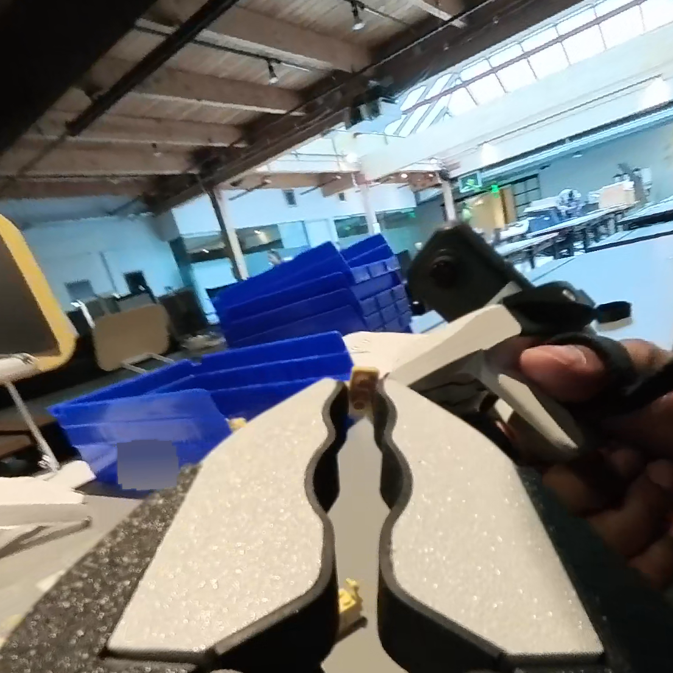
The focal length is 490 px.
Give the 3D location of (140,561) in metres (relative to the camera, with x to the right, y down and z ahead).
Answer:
(-0.030, 0.035, 0.071)

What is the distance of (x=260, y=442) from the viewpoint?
99 millimetres

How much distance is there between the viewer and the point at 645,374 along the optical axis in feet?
0.64

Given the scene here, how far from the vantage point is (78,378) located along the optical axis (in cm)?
243.2

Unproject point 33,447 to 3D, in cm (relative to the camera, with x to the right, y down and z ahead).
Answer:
(-111.5, 43.5, 181.2)

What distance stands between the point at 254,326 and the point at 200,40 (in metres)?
5.20

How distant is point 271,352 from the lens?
64.1 cm

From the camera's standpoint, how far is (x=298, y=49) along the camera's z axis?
5.60 metres

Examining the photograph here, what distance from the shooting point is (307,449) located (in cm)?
9.7

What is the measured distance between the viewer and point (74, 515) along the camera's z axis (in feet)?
1.50

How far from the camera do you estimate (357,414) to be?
0.56 meters

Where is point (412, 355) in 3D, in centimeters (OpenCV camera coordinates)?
(2.4, 0.8, 15.4)

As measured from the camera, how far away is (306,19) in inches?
218.48
